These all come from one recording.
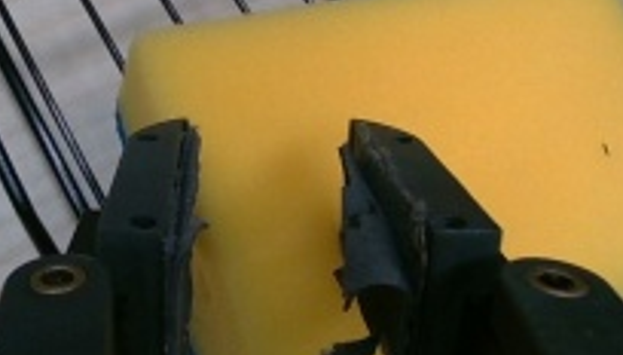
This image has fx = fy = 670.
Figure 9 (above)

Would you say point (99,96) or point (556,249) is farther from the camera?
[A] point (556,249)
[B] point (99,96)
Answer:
[B] point (99,96)
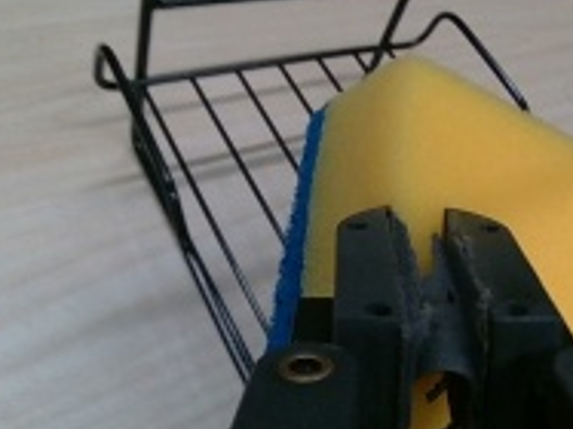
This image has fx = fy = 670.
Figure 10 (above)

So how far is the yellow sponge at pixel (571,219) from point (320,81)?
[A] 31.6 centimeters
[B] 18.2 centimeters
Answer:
[B] 18.2 centimeters
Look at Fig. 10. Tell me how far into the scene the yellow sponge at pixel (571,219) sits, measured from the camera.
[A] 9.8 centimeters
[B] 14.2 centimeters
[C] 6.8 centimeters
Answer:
[B] 14.2 centimeters
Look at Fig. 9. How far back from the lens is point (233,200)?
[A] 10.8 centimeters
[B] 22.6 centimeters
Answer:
[A] 10.8 centimeters
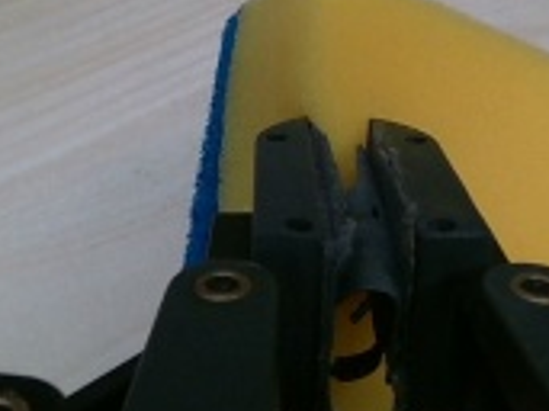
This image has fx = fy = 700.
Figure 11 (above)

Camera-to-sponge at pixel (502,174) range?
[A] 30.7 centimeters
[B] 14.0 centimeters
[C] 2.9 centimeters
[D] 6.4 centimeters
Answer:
[B] 14.0 centimeters
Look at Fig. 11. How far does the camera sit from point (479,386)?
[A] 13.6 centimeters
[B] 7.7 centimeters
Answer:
[B] 7.7 centimeters
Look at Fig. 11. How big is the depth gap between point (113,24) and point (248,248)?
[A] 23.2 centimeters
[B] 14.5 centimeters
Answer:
[B] 14.5 centimeters
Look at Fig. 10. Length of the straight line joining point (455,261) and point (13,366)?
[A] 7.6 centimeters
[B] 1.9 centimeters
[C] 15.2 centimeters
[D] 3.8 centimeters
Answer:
[C] 15.2 centimeters
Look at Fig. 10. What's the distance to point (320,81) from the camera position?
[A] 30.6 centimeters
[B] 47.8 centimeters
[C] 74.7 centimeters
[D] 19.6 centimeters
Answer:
[A] 30.6 centimeters
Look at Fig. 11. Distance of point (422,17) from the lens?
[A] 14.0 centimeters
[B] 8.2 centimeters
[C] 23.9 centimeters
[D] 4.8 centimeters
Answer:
[A] 14.0 centimeters
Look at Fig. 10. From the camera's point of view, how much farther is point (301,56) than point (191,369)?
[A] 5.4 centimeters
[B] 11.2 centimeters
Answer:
[A] 5.4 centimeters
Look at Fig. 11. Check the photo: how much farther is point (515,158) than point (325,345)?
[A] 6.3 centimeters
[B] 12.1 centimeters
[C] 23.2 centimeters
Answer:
[A] 6.3 centimeters
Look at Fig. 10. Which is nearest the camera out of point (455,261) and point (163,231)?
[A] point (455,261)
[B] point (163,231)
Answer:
[A] point (455,261)
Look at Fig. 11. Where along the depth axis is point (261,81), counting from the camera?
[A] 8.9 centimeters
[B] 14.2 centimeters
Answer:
[B] 14.2 centimeters
